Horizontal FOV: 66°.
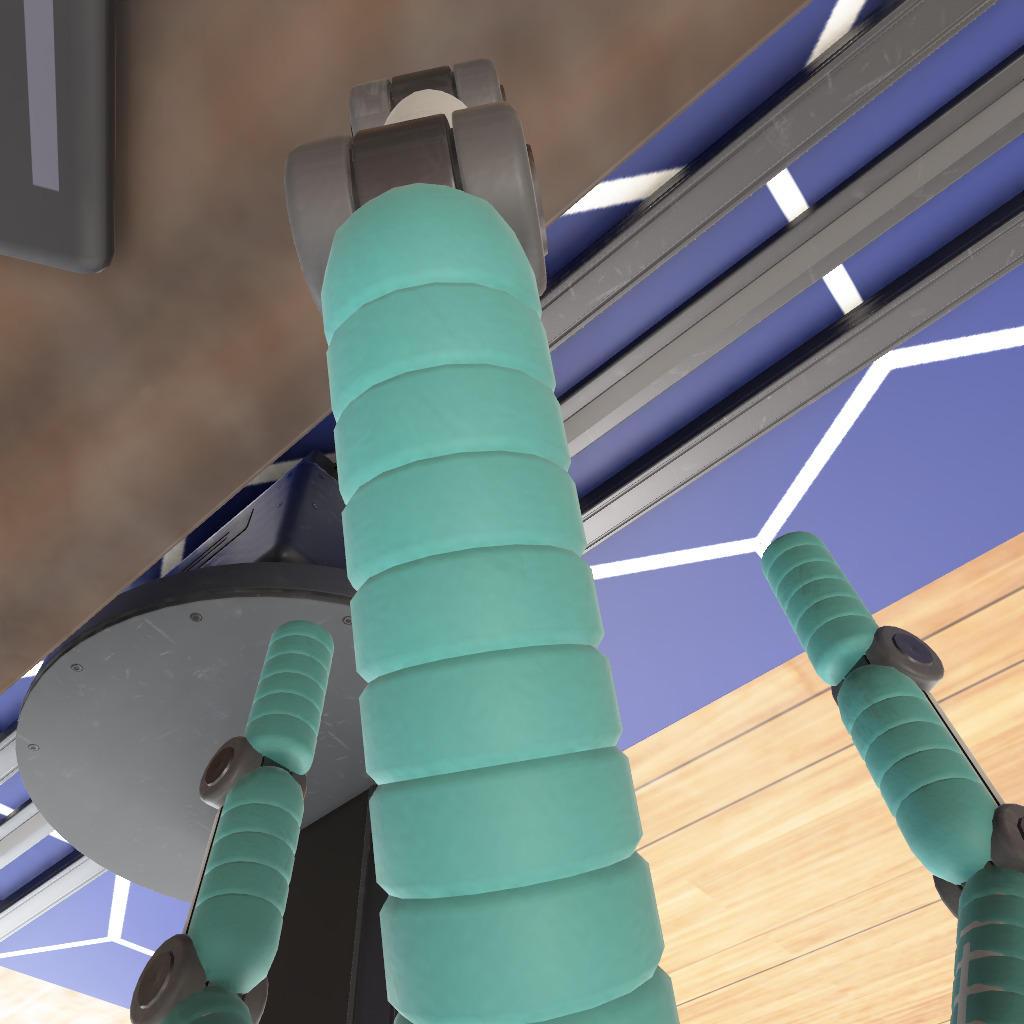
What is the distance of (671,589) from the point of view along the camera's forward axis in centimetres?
87.7

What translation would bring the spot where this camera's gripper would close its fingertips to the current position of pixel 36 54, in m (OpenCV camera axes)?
(-0.104, -0.091, -0.008)

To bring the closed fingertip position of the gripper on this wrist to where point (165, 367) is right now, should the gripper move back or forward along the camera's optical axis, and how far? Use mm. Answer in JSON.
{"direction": "forward", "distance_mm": 50}

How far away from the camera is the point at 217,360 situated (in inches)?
8.88

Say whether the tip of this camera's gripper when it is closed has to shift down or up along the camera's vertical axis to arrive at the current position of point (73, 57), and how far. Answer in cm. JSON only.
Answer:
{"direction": "up", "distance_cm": 9.1}

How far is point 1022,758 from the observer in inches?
44.65

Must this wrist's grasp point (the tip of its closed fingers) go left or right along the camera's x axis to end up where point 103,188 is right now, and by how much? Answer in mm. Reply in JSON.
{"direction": "left", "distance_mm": 99}

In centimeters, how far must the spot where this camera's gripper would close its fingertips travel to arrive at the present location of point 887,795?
9.5

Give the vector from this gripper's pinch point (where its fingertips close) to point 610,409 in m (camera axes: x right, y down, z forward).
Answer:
(0.090, -0.088, 0.547)

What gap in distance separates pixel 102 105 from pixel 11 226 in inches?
1.49

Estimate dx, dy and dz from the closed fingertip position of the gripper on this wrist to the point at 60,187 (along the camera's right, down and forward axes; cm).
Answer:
(-10.7, -6.9, 0.7)

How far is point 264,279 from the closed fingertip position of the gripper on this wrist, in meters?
0.096

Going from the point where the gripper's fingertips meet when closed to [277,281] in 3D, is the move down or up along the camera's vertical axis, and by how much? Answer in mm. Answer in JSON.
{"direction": "up", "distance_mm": 56}

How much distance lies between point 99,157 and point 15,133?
17 mm

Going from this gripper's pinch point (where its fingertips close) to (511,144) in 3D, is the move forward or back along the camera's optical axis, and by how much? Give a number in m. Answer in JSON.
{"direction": "back", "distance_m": 0.120}

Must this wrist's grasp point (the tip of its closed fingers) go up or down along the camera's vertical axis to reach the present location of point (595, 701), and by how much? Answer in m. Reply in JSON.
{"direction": "down", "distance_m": 0.018}

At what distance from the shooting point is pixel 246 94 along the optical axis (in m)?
0.187

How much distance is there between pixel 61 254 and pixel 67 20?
52 millimetres

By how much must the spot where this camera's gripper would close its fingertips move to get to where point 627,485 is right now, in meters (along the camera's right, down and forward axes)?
(0.111, -0.018, 0.584)

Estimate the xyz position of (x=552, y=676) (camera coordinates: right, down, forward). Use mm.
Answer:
(2, 9, 43)
